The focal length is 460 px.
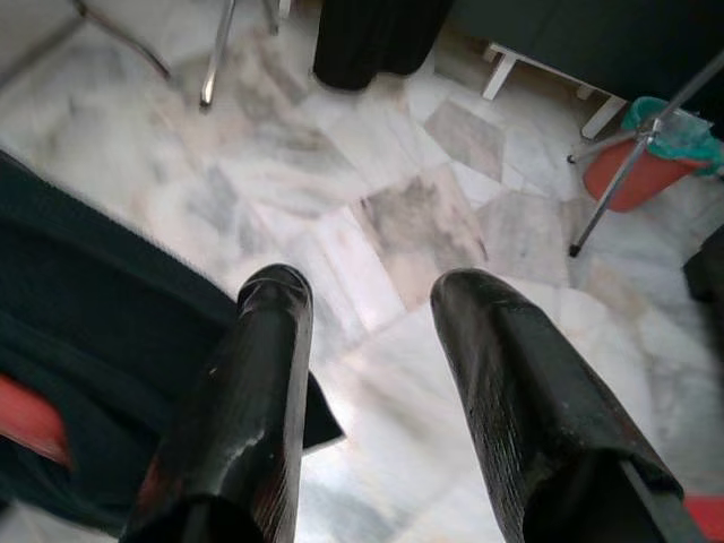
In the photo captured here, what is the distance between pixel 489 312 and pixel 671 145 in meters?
1.32

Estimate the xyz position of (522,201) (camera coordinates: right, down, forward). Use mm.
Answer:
(429, -172, 1235)

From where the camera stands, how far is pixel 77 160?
961mm

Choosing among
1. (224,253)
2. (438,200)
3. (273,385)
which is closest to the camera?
(273,385)

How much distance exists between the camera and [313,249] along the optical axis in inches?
39.55

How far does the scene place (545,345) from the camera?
0.07 metres

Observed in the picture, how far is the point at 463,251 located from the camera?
3.590ft

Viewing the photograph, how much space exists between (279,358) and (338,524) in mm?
795

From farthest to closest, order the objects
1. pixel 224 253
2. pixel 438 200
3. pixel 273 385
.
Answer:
pixel 438 200 > pixel 224 253 > pixel 273 385

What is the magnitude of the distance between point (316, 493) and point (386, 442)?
150mm

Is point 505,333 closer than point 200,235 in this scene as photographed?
Yes

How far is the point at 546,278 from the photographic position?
1106 mm

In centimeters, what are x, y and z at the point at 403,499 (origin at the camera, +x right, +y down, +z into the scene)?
(6.9, 40.4, 78.7)

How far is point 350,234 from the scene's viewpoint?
1.05 metres

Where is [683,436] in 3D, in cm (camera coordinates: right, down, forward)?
(67.0, 35.6, 95.1)

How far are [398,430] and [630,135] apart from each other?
0.91 m

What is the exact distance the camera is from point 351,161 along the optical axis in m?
1.17

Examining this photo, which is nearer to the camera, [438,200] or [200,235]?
[200,235]

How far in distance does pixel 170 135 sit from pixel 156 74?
207 mm

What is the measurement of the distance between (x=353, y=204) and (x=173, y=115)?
483 mm

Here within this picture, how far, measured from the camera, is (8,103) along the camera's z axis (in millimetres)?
980

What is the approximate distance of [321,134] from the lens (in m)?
1.20

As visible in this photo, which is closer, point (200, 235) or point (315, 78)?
point (200, 235)
